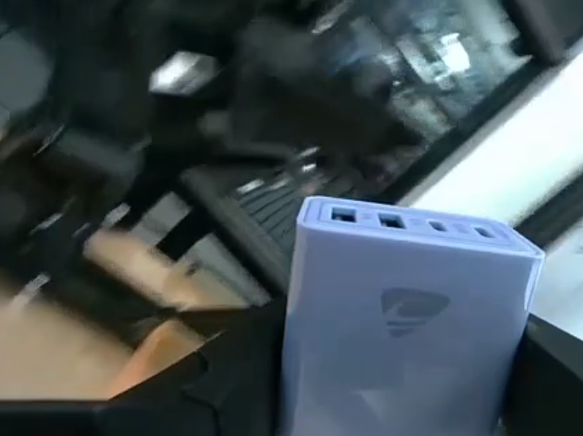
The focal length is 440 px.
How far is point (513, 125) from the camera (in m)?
2.829
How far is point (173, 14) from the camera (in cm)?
31.2
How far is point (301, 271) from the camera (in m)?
0.080
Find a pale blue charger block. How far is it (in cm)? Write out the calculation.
Position in the image: (407, 336)
Edges: (285, 335), (512, 363)
Size in the image = √((512 - 285)² + (363 - 335)²) = 229 px
Actual size ≈ 4.4 cm
Distance from the camera = focal length × actual size / size in the image = 440 × 4.4 / 229 = 8.5 cm
